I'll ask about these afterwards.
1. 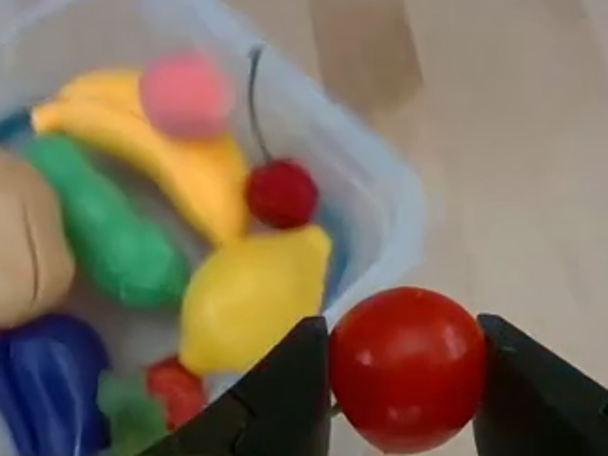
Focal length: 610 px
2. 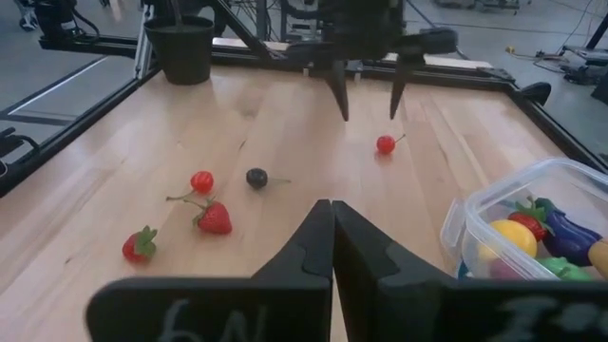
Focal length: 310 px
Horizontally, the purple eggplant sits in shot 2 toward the right.
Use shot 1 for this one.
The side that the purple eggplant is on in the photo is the left.
